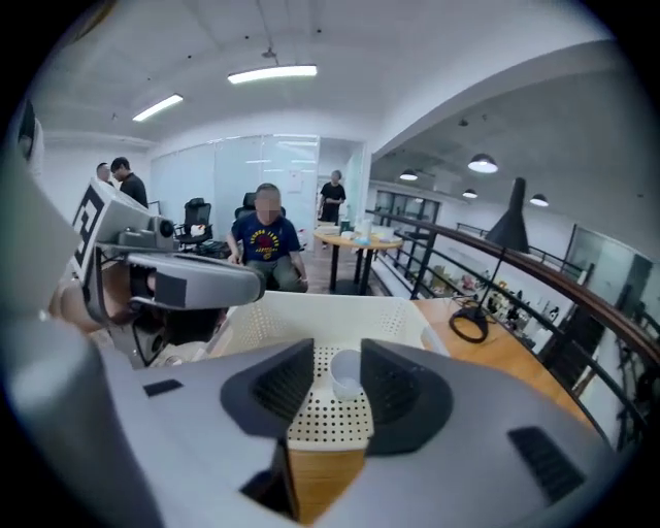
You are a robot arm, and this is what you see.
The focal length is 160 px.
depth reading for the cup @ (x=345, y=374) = 27.2 cm.
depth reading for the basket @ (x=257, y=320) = 31.1 cm.
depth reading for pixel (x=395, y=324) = 33.4 cm.
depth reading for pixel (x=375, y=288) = 207.1 cm.
